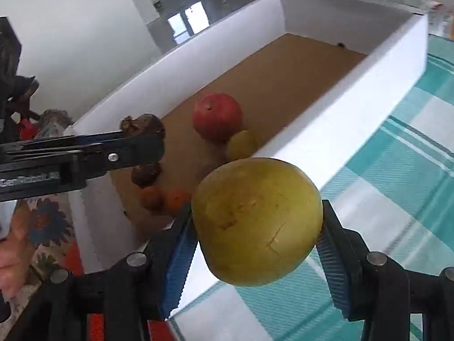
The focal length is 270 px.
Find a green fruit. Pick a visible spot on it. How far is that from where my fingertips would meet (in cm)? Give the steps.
Where the fingertips would meet: pixel (257, 211), depth ≈ 12.9 cm
Green fruit: pixel (256, 210), depth ≈ 9.0 cm
Forward = object depth − fingertip depth = 9.0 − 12.9 = -3.9 cm
Right of the fingertips ≈ 0.0 cm
Down from the fingertips ≈ -1.1 cm
Distance = √(forward² + right² + down²) = √((-3.9)² + 0.0² + (-1.1)²) = 4.1 cm
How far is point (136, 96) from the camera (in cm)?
41.1
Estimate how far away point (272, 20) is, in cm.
50.9
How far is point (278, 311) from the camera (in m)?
0.210
